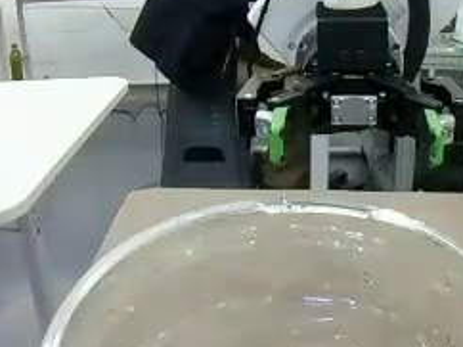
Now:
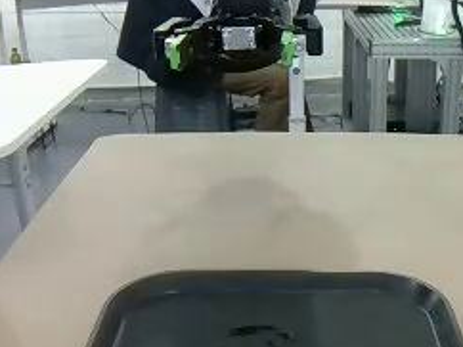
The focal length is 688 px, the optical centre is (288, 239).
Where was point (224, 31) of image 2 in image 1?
[334, 100]
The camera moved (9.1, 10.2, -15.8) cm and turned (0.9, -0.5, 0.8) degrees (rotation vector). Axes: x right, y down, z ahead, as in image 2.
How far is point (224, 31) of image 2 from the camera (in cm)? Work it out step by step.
In image 1: (334, 100)
Lens distortion: too large to triangulate
Depth ≈ 60.7 cm
